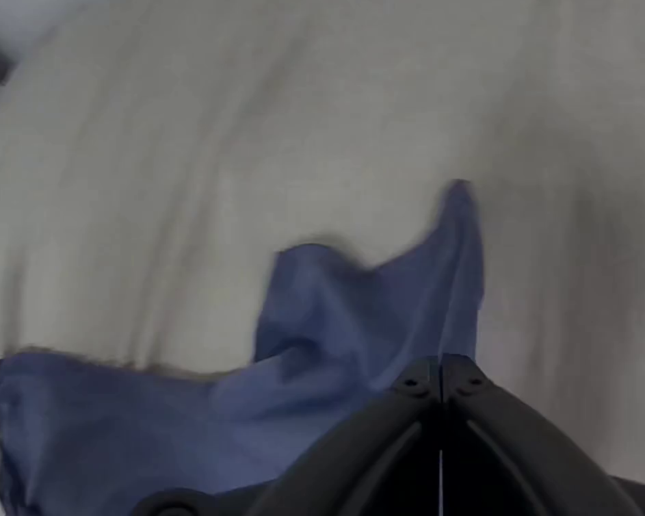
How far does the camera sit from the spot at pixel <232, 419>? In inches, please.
9.8 inches, roughly.
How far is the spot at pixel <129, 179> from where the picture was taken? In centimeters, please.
That's 37.7 centimeters.
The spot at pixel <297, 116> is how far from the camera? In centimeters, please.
29.8 centimeters from the camera.
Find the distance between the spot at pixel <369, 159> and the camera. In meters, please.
Its depth is about 0.257 meters.
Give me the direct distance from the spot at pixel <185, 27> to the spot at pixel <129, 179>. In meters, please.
Somewhere around 0.232 meters.
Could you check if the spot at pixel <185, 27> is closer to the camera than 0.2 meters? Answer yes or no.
No.
